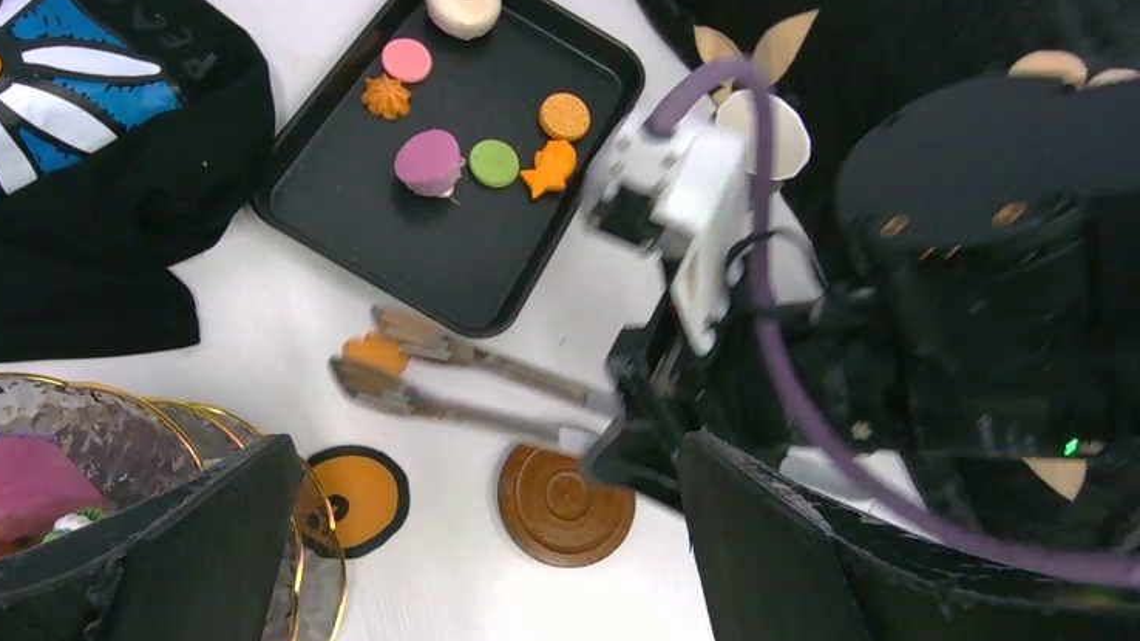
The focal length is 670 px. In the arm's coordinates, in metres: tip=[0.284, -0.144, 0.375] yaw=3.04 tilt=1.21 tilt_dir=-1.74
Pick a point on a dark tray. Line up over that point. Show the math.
Dark tray: at (454, 257)
Going straight down, the gripper lands at: (396, 541)
Error right in the picture ≈ 0.038 m
Error up in the picture ≈ 0.231 m
Picture right, in the arm's axes = (cos(yaw), sin(yaw)) = (cos(3.04), sin(3.04)) = (-0.995, 0.101)
Picture up, in the arm's axes = (-sin(yaw), cos(yaw)) = (-0.101, -0.995)
Move = error right * picture right + error up * picture up = 0.038 * (-0.995, 0.101) + 0.231 * (-0.101, -0.995) = (-0.061, -0.226) m
Goal = tip + move = (0.284, -0.144) + (-0.061, -0.226) = (0.223, -0.370) m
Length of the move = sqrt((-0.061)^2 + (-0.226)^2) = 0.234 m
Lined up before moving (within 0.02 m)? 0.234 >= 0.02, so no
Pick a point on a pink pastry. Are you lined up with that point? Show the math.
Pink pastry: at (428, 161)
Going straight down, the gripper lands at: (396, 541)
Error right in the picture ≈ 0.010 m
Error up in the picture ≈ 0.298 m
Picture right, in the arm's axes = (cos(yaw), sin(yaw)) = (cos(3.04), sin(3.04)) = (-0.995, 0.101)
Picture up, in the arm's axes = (-sin(yaw), cos(yaw)) = (-0.101, -0.995)
Move = error right * picture right + error up * picture up = 0.010 * (-0.995, 0.101) + 0.298 * (-0.101, -0.995) = (-0.040, -0.295) m
Goal = tip + move = (0.284, -0.144) + (-0.040, -0.295) = (0.244, -0.439) m
Length of the move = sqrt((-0.040)^2 + (-0.295)^2) = 0.298 m
Lined up (within 0.02 m)? 0.298 >= 0.02, so no
